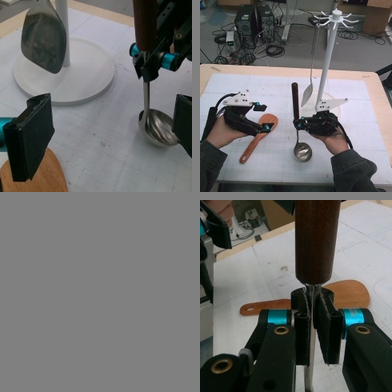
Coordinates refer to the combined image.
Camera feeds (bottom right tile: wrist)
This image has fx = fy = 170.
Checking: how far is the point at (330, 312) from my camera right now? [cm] 8 centimetres, roughly.
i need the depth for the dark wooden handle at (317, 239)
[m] 0.07 metres.
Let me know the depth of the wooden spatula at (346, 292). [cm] The depth is 29 centimetres.
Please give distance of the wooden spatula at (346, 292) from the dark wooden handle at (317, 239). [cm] approx 23 centimetres
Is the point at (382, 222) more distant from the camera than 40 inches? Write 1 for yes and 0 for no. 0
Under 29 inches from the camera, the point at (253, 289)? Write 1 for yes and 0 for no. 1
